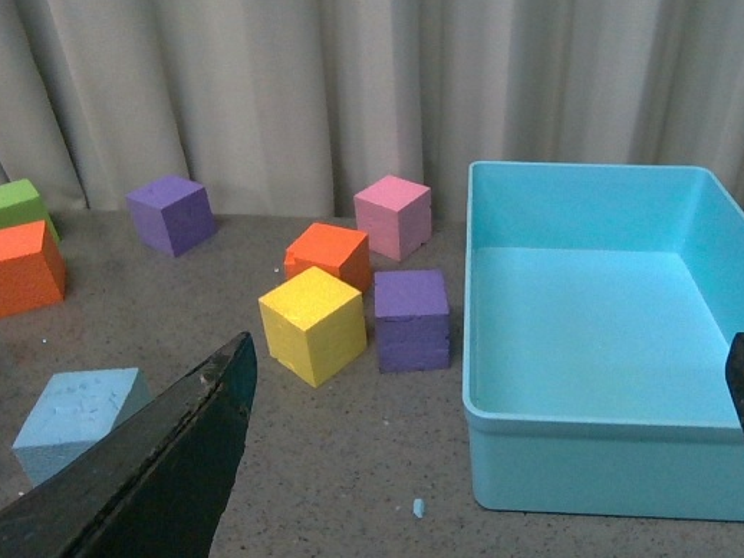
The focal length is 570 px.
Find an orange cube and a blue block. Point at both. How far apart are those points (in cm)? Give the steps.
Orange cube: at (19, 266), depth ≈ 52.4 cm
Blue block: at (82, 406), depth ≈ 36.9 cm
Difference across the image ≈ 17.3 cm
Depth difference = 52.4 − 36.9 = 15.5 cm
Straight-line distance = √(difference across the image² + depth difference²) = √(17.3² + 15.5²) = 23.2 cm
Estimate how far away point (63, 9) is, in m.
0.567
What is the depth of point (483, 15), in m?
0.607
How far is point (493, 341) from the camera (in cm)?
50.2
